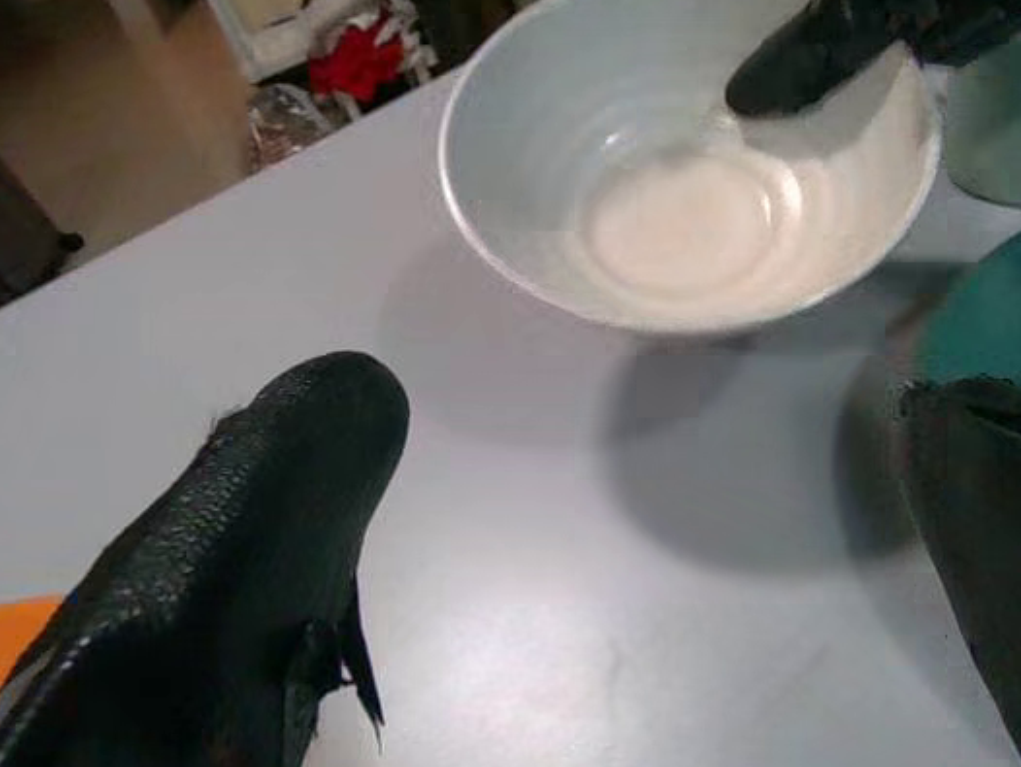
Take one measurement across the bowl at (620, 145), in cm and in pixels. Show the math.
True size ≈ 15.3 cm
Edges: (441, 145), (938, 145)
Apparent size = 938 − 441 = 497 px
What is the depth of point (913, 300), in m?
0.309
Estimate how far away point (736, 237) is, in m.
0.291
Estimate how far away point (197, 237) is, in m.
0.465
